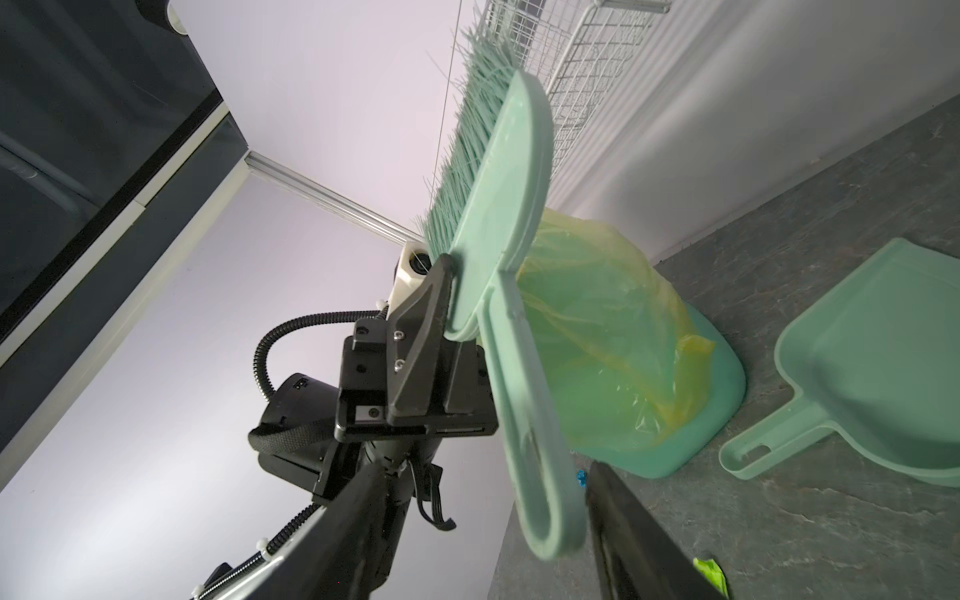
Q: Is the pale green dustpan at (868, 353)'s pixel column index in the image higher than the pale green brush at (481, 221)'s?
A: yes
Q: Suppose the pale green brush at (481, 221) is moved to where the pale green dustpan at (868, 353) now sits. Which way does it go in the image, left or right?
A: right
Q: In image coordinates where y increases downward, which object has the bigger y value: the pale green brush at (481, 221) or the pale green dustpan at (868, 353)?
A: the pale green dustpan
